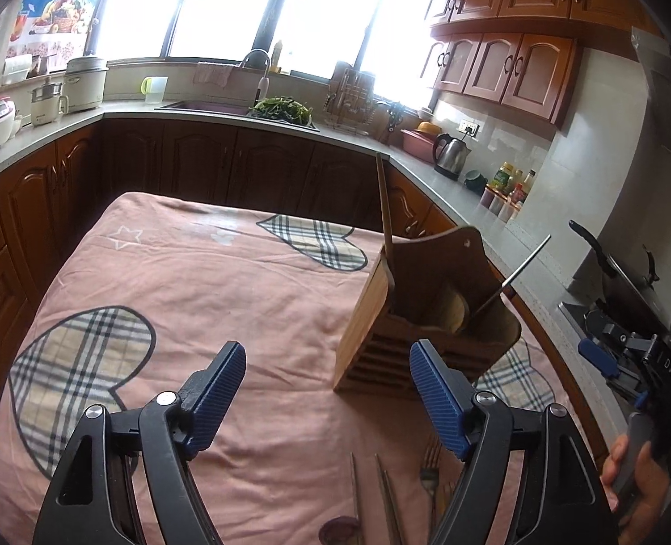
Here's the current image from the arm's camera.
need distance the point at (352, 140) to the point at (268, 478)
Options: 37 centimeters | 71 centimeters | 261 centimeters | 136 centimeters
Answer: 136 centimeters
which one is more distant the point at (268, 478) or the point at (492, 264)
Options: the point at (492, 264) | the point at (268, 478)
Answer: the point at (492, 264)
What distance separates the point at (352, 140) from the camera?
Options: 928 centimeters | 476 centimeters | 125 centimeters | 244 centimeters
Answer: 125 centimeters
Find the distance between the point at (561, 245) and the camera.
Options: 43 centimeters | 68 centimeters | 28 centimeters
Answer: 68 centimeters
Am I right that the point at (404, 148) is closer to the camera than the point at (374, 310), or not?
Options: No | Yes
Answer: No
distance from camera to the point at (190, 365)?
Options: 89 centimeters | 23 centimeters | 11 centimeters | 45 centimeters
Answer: 23 centimeters
